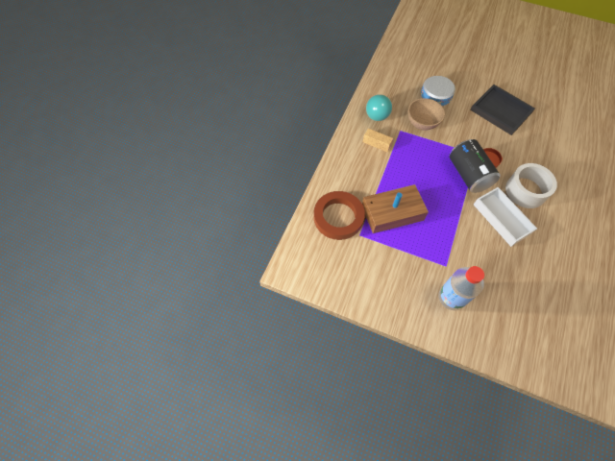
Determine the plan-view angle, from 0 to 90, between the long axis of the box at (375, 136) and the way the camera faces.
63°.

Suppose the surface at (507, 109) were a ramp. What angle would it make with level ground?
0°.

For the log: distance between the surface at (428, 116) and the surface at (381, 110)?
147 millimetres.

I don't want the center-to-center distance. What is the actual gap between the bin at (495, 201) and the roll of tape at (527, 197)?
24 millimetres.

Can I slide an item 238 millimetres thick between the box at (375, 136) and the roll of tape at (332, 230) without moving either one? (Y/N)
N.

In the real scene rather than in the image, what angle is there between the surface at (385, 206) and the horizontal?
0°.

